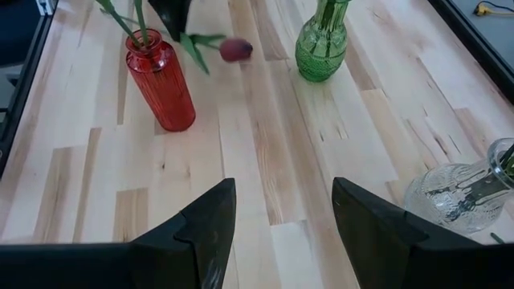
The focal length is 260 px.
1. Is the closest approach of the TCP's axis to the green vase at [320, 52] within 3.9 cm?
No.
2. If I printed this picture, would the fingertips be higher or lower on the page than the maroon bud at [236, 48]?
Lower.
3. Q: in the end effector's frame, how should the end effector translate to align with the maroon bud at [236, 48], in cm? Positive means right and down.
-5.2, -5.5
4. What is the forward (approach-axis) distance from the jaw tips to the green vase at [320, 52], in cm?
28.1
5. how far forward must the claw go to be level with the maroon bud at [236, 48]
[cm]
35.6
